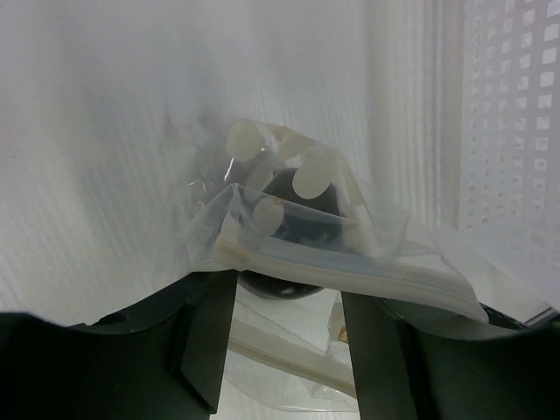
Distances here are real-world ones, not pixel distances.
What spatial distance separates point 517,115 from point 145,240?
21.2 centimetres

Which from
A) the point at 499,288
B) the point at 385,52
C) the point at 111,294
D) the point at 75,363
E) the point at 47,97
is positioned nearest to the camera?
the point at 75,363

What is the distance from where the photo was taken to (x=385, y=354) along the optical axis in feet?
0.26

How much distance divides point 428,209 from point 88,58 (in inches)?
8.97

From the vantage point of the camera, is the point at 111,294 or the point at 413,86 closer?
the point at 111,294

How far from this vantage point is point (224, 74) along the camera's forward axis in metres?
0.18

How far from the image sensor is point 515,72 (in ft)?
0.60

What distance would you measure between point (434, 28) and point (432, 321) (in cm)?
22.0

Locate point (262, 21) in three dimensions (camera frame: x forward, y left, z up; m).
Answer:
(0.179, 0.012, 0.100)

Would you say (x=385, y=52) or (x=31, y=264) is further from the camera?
(x=385, y=52)

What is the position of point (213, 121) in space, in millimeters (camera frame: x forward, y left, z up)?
(179, 37, 47)

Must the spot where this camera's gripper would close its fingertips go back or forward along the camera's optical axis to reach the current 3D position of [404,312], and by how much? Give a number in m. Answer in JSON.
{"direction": "back", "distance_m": 0.073}

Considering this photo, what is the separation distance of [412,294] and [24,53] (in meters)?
0.18

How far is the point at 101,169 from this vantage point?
16.2cm

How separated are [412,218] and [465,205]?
4.1 cm

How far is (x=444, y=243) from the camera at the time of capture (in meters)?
0.26

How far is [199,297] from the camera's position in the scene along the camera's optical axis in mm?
90

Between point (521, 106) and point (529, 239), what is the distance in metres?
0.07

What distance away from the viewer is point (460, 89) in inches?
9.37

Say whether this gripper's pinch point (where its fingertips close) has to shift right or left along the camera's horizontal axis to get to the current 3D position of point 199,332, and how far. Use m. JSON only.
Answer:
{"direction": "left", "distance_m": 0.023}

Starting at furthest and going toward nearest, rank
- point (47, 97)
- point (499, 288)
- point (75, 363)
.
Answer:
point (499, 288), point (47, 97), point (75, 363)

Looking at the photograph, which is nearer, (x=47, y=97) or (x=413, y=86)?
(x=47, y=97)

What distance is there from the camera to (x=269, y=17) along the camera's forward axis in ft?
0.59

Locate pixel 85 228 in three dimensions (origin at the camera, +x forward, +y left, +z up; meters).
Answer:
(0.164, 0.097, -0.009)

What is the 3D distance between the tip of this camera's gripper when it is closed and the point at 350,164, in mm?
93

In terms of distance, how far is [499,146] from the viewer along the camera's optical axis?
203 millimetres

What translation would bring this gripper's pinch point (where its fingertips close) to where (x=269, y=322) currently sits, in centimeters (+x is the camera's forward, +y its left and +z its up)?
(6.5, 1.1, -5.1)
